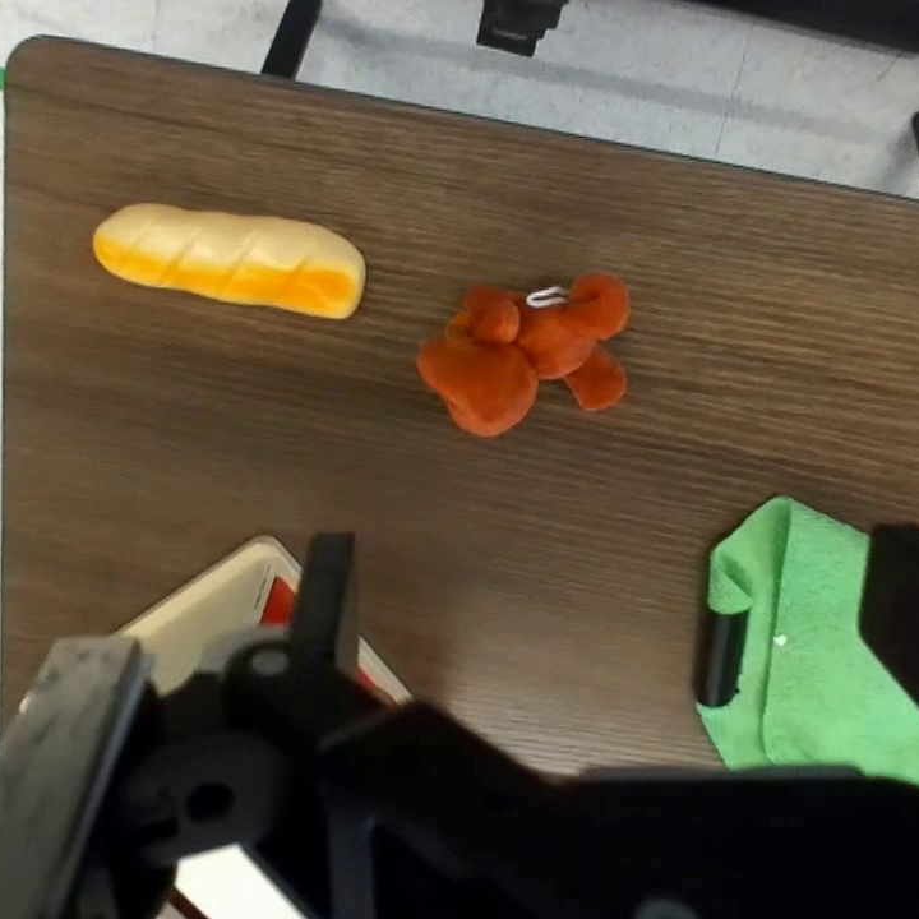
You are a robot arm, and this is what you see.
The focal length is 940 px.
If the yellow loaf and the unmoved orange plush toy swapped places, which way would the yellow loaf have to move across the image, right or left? right
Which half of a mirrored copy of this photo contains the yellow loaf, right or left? right
